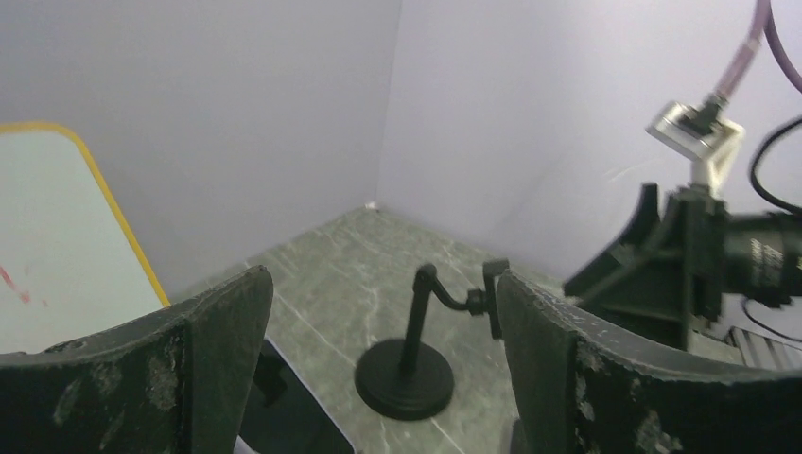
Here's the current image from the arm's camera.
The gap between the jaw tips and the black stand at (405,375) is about 0.335m.
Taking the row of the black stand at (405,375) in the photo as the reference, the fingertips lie above it.
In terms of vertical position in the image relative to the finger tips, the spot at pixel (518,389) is further down.
